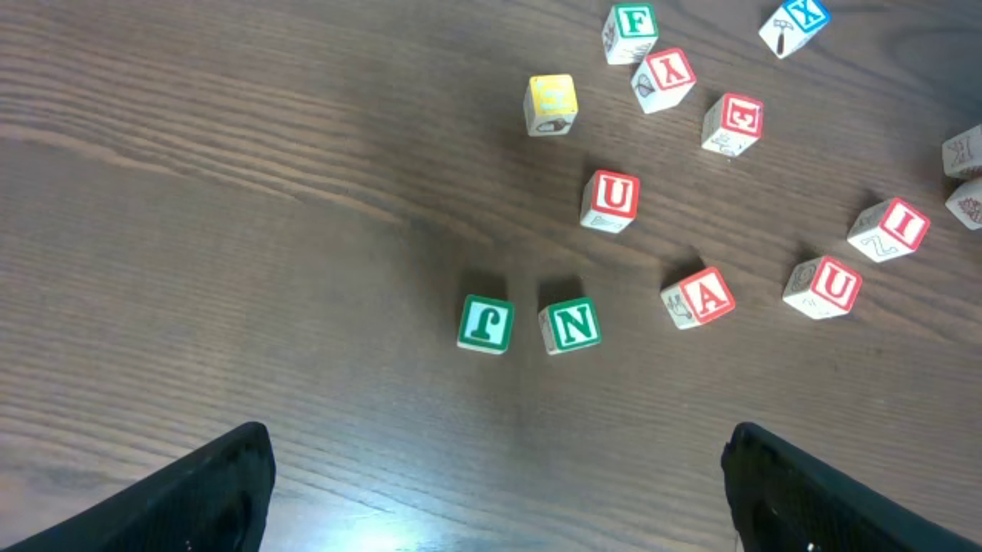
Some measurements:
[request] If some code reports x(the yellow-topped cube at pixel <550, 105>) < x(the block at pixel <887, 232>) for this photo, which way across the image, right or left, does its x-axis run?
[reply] right
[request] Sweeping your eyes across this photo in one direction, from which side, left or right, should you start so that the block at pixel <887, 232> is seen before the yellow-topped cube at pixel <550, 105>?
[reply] right
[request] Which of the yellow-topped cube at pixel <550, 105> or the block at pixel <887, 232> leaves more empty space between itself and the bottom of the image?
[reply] the yellow-topped cube
